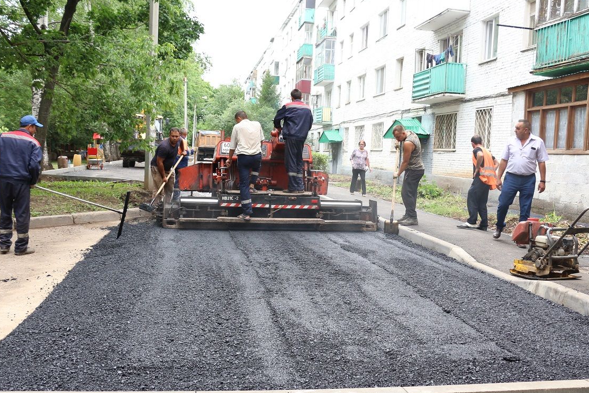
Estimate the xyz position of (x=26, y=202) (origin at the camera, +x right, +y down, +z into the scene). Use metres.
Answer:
(-3.43, 0.08, 6.64)

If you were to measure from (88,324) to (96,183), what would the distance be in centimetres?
1292

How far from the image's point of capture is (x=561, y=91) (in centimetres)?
1321

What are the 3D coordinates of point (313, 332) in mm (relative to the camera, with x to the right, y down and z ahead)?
(143, 1026, 3984)

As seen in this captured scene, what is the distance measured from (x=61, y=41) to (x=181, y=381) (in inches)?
409

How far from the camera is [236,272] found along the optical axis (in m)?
5.87

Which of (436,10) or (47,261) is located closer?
(47,261)

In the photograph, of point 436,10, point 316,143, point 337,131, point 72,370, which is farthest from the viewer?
point 316,143

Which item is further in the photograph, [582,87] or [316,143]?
[316,143]

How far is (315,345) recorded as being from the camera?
3717 mm

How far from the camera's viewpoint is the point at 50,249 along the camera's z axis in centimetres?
699

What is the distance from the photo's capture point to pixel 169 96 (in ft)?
39.0

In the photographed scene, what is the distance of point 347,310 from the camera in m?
4.58

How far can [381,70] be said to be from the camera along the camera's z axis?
26.1 meters

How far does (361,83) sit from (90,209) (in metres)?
21.4

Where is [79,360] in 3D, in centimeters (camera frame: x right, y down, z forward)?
(-136, 104, 331)

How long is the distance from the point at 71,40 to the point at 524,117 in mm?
11615

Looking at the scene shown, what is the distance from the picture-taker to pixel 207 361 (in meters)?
3.37

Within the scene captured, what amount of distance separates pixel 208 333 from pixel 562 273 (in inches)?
154

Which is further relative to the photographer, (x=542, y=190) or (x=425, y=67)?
(x=425, y=67)

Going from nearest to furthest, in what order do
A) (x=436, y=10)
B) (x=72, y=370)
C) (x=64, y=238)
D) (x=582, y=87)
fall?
(x=72, y=370) < (x=64, y=238) < (x=582, y=87) < (x=436, y=10)

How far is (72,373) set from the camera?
311 centimetres

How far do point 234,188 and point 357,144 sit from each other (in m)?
19.6
